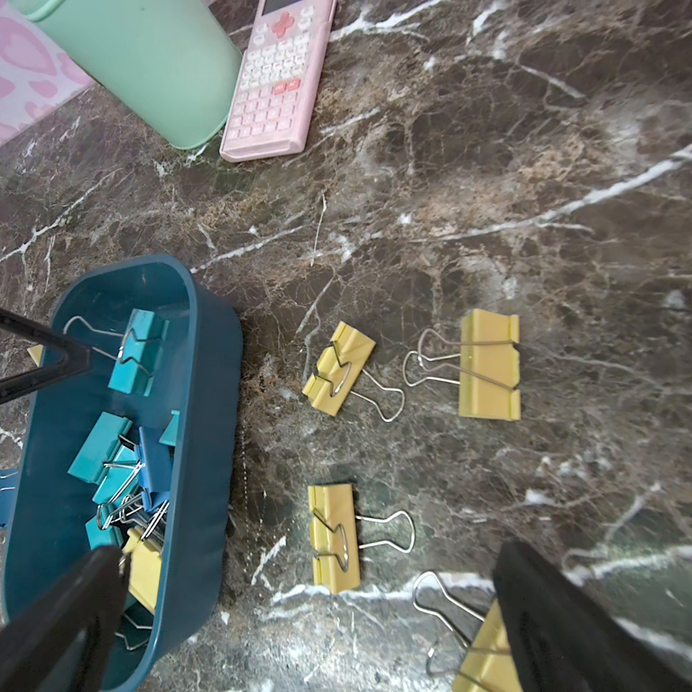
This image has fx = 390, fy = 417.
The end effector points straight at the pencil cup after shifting 0.127 m to the left and 0.136 m up.
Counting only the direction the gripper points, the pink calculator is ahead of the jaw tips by 0.302 m.
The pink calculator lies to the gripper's left.
